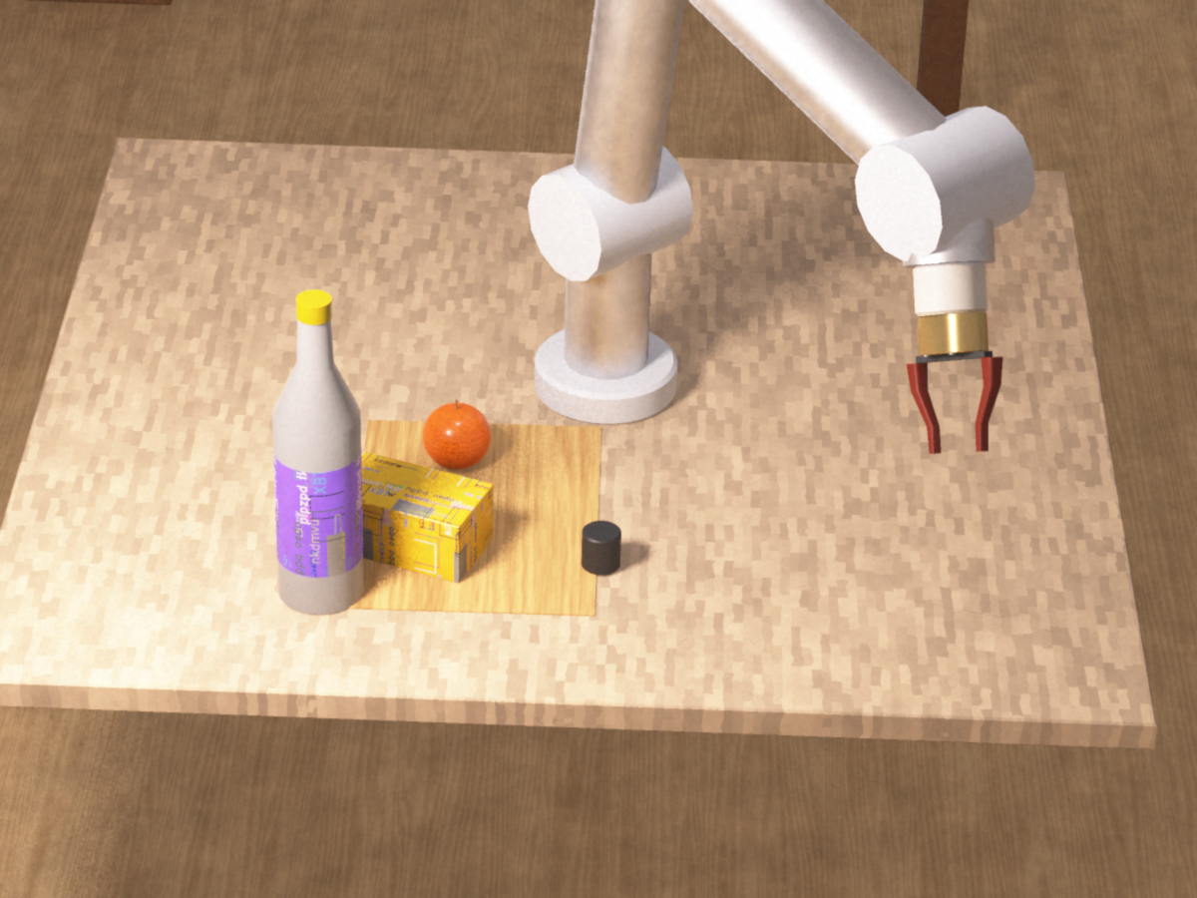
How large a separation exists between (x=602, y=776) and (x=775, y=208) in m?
0.73

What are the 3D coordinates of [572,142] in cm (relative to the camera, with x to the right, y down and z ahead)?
(-4.0, -46.0, 531.4)

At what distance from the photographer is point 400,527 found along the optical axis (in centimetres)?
315.1

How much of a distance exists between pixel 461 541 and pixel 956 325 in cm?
48.0

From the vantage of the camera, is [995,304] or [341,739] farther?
[341,739]

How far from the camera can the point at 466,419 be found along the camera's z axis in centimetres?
328.0

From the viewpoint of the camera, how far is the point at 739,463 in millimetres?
3334

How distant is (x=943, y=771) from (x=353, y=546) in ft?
3.91

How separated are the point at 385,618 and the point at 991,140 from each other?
672 mm

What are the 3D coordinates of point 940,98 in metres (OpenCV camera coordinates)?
(0.498, -0.511, 5.161)

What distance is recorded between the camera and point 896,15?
5694 mm

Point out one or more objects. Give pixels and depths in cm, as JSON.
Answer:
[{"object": "box", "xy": [424, 517], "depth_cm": 313.6}]

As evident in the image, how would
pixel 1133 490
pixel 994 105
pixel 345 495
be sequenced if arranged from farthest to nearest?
1. pixel 994 105
2. pixel 1133 490
3. pixel 345 495

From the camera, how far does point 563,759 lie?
160.54 inches

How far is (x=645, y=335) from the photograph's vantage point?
11.108 ft

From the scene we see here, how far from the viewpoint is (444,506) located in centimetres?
315.2

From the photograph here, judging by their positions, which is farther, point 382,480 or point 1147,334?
point 1147,334

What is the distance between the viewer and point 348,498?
3.06m
